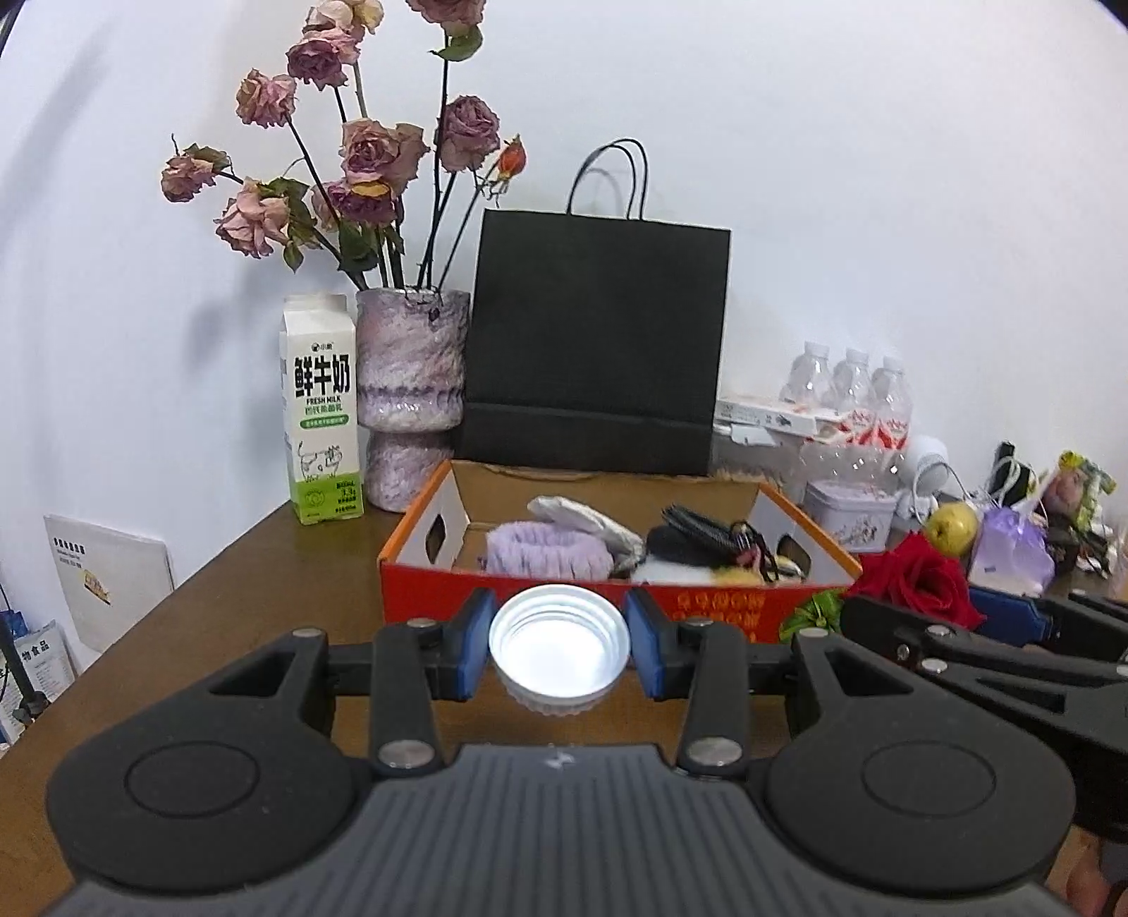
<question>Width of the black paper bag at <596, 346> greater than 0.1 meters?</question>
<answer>yep</answer>
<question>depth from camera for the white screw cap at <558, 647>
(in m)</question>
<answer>0.135</answer>
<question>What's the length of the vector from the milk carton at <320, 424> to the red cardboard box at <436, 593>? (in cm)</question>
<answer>27.7</answer>
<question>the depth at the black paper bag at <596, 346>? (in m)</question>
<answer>0.509</answer>
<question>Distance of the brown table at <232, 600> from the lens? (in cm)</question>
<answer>35.0</answer>
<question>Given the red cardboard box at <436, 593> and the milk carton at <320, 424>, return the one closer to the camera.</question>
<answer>red cardboard box</answer>
